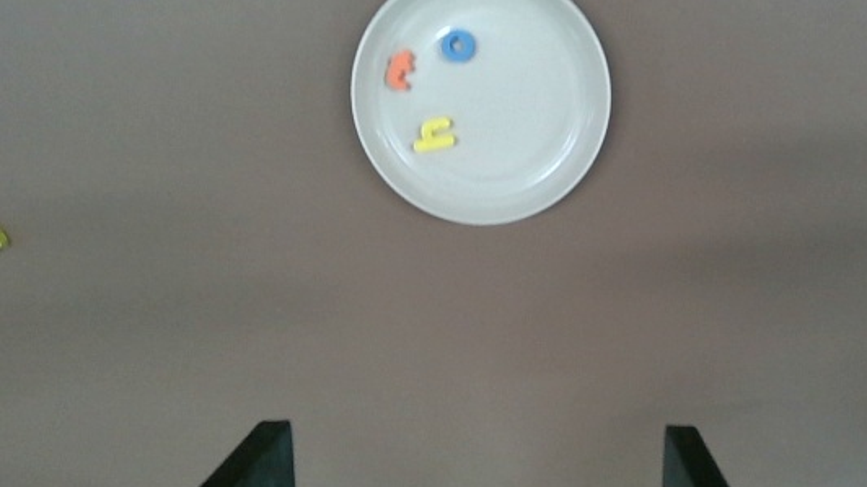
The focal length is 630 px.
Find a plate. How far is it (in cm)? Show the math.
Location: (483, 93)
Opposite edges: (351, 93), (610, 93)
Size in pixels = 610 - 351 = 259 px
True size ≈ 19.8 cm
Distance = focal length × true size / size in pixels = 630 × 19.8 / 259 = 48.2 cm
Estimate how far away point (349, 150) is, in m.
0.518
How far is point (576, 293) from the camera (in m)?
0.557
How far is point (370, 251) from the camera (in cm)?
54.5
